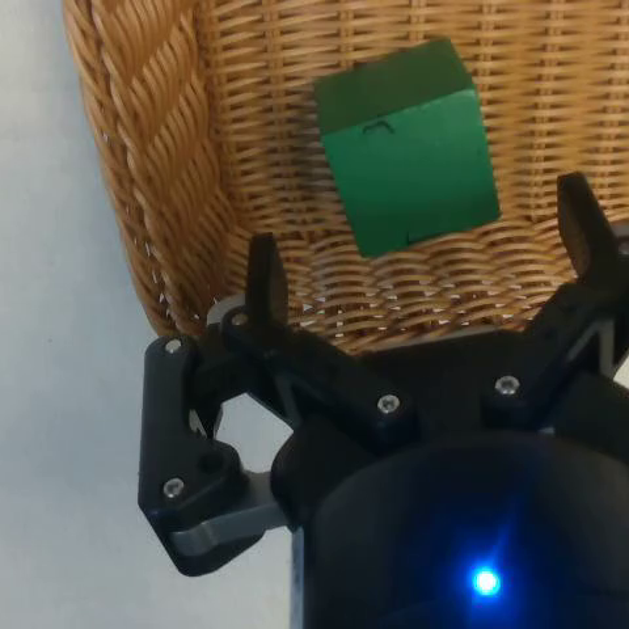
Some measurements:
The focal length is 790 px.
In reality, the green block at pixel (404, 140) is 1.9 inches wide.
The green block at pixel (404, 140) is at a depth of 10.0 inches.
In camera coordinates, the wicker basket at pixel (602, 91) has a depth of 11.8 inches.
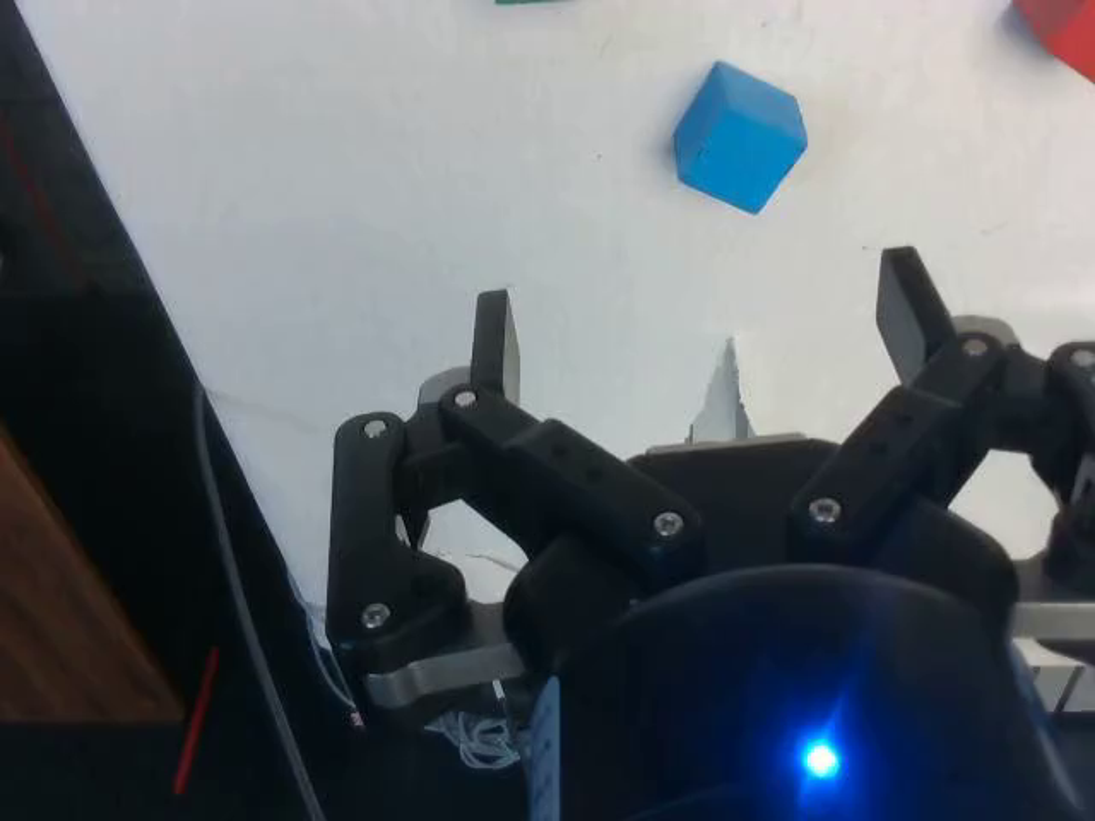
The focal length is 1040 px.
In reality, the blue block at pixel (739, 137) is 2.5 inches wide.
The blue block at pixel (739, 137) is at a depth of 20.7 inches.
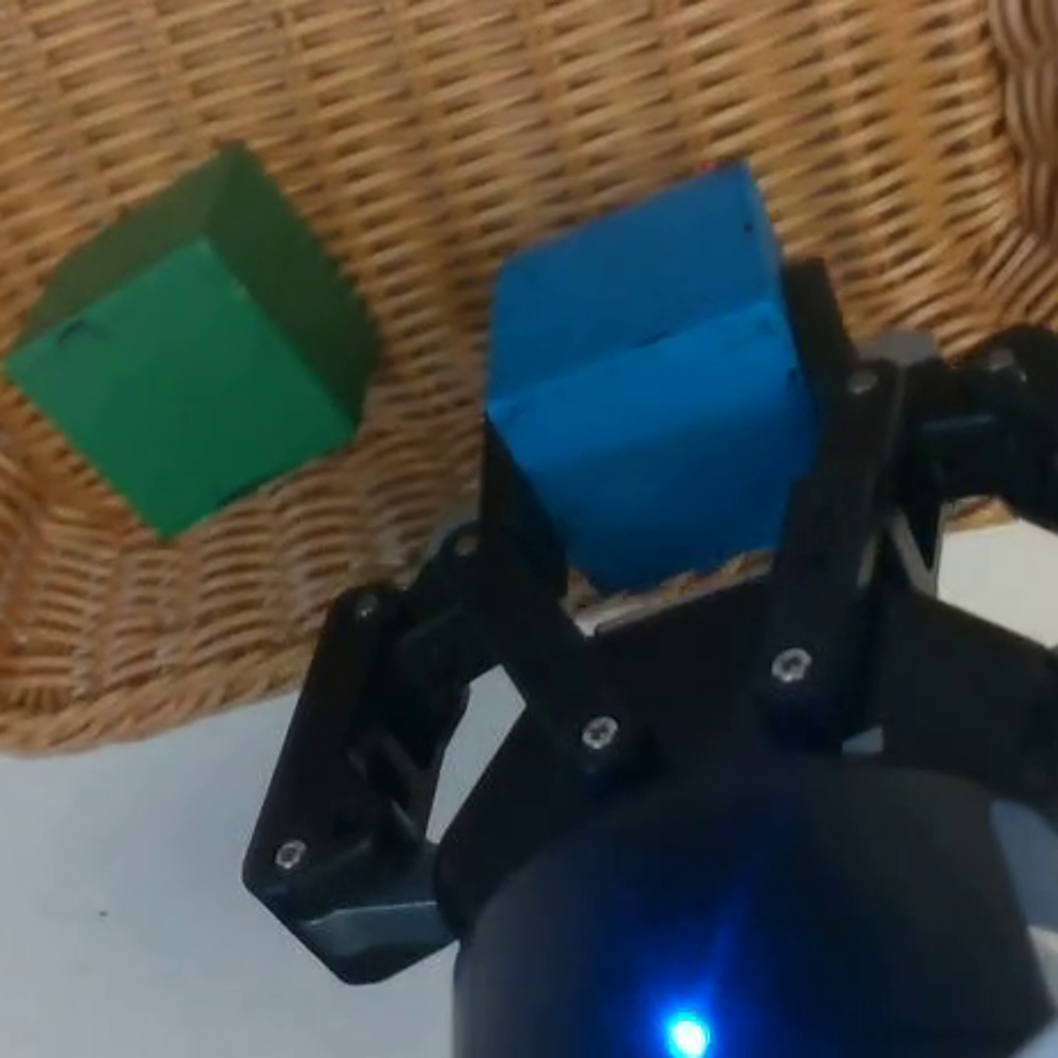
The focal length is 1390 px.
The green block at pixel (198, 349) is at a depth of 10.4 inches.
